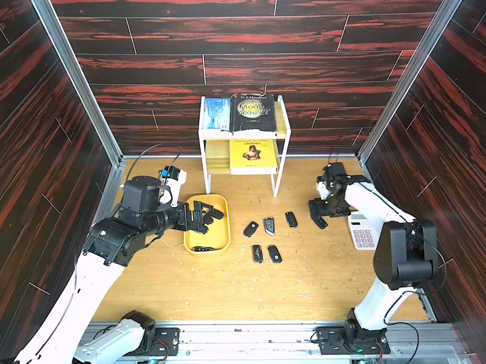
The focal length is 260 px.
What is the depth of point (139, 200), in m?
0.472
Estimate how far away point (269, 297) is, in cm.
83.7
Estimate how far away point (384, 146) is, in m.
1.100
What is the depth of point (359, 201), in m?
0.627
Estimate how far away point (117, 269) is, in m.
0.441
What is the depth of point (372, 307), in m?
0.599
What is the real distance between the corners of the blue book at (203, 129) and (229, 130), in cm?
8.3
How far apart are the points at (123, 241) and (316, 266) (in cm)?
70.5
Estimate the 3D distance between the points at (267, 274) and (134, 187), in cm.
59.9
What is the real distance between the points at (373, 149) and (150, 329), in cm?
115.6
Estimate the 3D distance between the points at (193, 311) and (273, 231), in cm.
39.7
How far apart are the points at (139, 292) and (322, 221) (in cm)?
70.6
